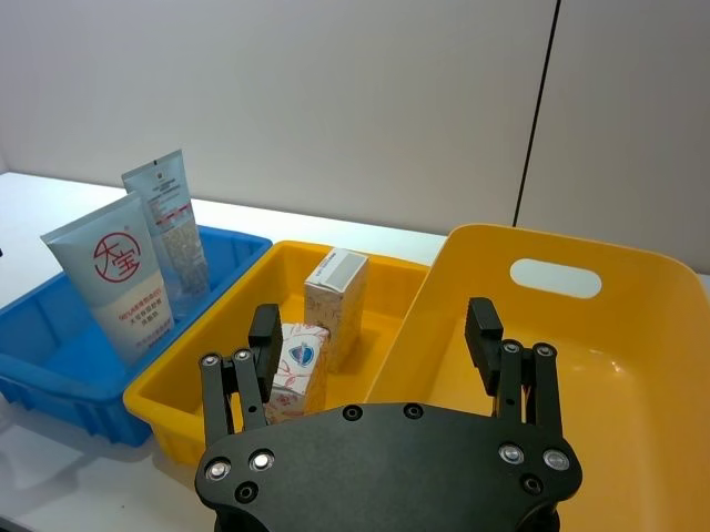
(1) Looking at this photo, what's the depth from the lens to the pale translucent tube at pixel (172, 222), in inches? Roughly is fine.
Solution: 16
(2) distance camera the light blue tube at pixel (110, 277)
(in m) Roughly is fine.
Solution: 0.34
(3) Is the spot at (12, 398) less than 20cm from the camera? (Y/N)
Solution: N
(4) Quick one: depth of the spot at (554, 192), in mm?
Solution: 556
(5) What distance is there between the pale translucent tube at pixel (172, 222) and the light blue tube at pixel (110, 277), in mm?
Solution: 82
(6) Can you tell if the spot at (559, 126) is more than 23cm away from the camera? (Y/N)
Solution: Y
